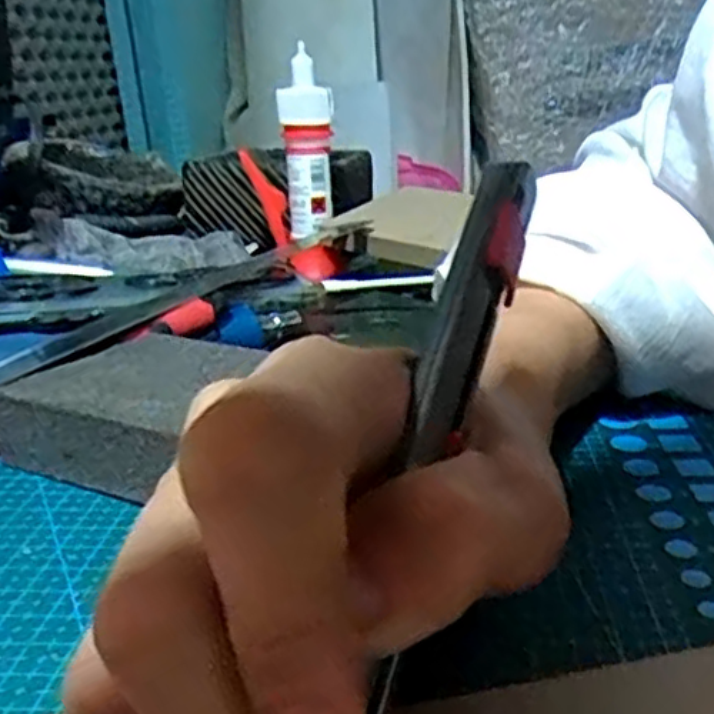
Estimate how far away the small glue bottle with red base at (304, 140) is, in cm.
48.2
